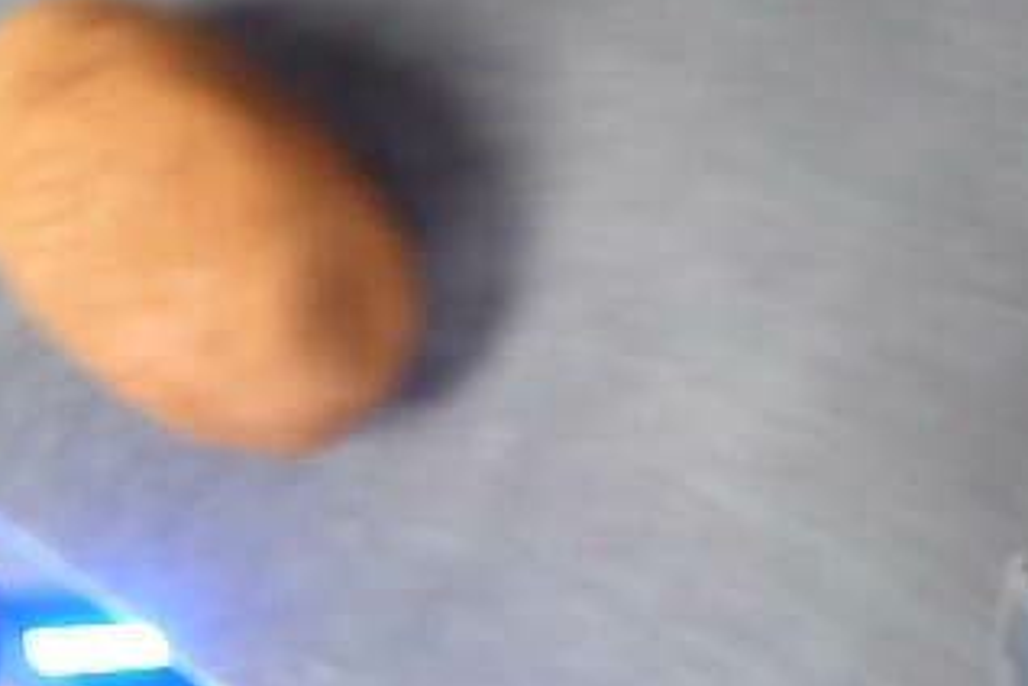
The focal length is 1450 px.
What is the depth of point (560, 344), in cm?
25.7
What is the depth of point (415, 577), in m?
0.263
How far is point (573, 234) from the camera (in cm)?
25.8
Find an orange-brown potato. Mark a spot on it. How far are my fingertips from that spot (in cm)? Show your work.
Where the fingertips would meet: pixel (528, 606), depth ≈ 13.4 cm
Orange-brown potato: pixel (185, 231), depth ≈ 23.7 cm
Ahead = object depth − fingertip depth = 23.7 − 13.4 = 10.3 cm
Right of the fingertips ≈ -5.6 cm
Down from the fingertips ≈ -4.1 cm
Straight-line distance = √(ahead² + right² + down²) = √(10.3² + (-5.6)² + (-4.1)²) = 12.4 cm
